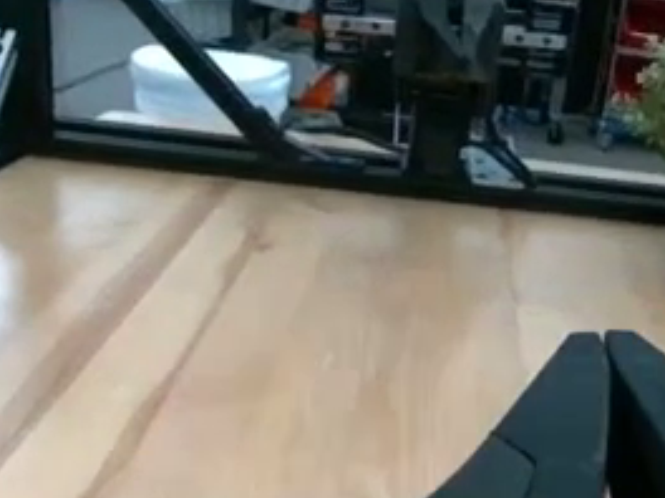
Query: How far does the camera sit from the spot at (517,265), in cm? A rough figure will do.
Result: 62 cm
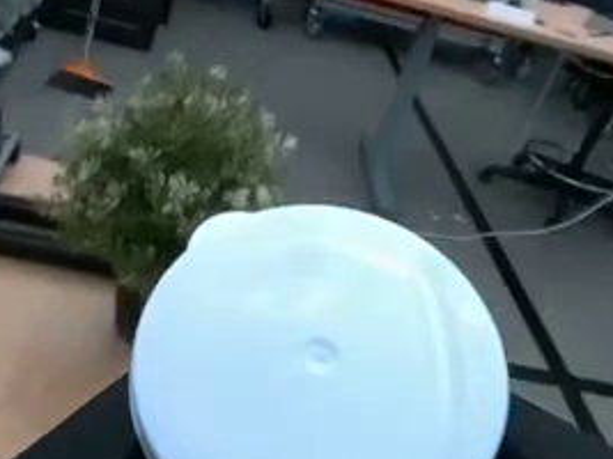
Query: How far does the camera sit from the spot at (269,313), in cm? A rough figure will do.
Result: 8 cm
